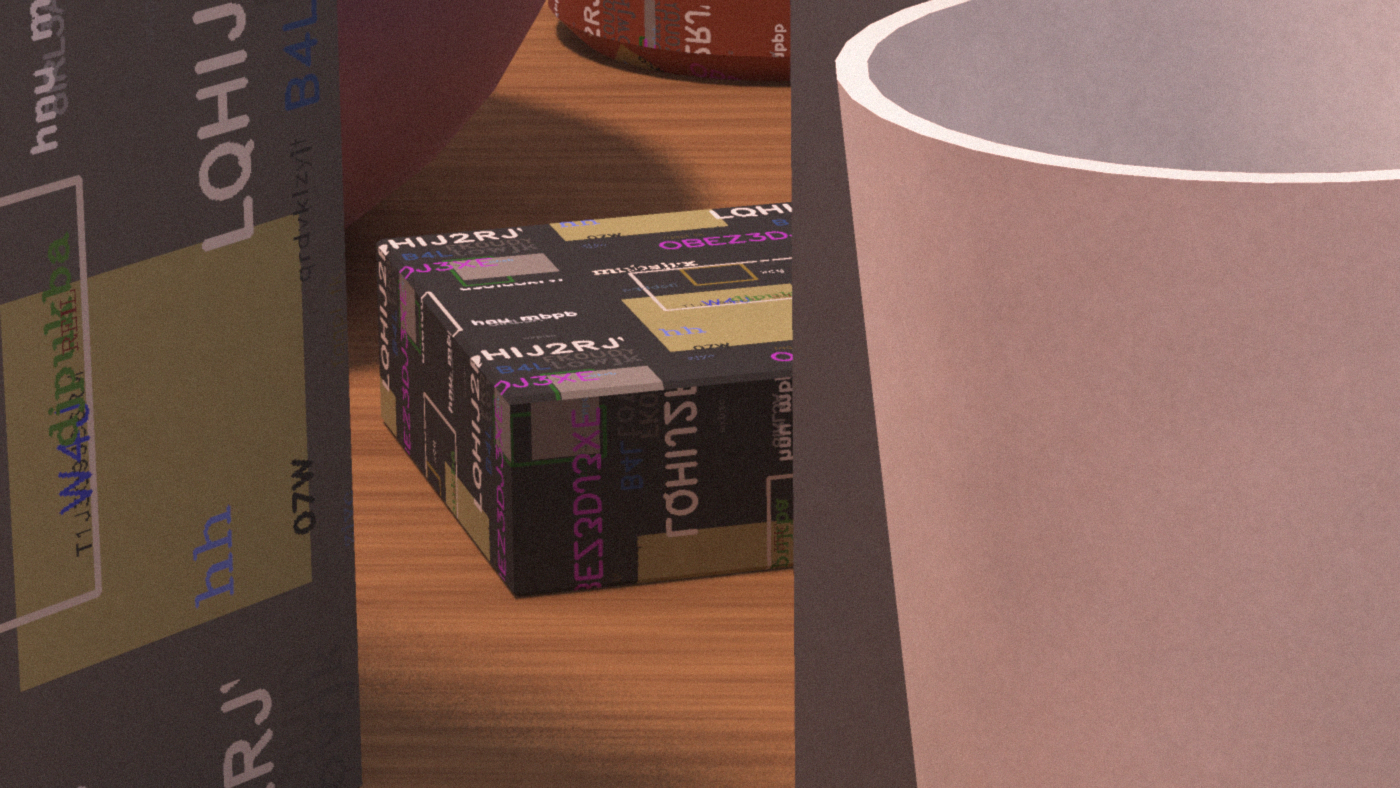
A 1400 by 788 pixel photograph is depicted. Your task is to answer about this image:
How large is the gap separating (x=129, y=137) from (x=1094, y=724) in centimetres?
14.7

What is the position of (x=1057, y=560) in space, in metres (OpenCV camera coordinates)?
(0.033, 0.015, 0.504)

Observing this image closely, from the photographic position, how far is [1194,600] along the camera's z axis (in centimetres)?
50.0

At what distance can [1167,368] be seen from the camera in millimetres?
491

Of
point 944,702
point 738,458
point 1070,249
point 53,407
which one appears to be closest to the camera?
point 1070,249

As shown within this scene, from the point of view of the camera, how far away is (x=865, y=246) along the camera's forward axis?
20.36 inches

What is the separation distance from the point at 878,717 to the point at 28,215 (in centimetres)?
10.8

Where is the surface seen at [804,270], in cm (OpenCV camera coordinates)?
(1.1, -1.3, 59.5)

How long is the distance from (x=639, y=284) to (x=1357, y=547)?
267 millimetres

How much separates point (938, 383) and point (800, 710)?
0.360 feet

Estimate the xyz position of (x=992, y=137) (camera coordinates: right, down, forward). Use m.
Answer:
(0.029, -0.026, 0.550)

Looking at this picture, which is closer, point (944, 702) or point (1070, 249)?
point (1070, 249)

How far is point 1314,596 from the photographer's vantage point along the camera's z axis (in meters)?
0.50

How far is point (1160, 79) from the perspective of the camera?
558 millimetres

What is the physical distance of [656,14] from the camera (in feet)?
3.15

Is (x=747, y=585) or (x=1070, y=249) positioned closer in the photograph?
(x=1070, y=249)

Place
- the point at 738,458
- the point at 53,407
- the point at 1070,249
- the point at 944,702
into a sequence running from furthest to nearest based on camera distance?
1. the point at 738,458
2. the point at 53,407
3. the point at 944,702
4. the point at 1070,249

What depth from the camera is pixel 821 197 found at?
1.941ft

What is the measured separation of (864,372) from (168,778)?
9.6 centimetres

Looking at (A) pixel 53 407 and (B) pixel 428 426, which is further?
(B) pixel 428 426

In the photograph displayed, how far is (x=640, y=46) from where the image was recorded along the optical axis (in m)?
0.96

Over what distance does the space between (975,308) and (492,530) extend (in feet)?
0.75

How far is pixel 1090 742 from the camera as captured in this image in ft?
1.67
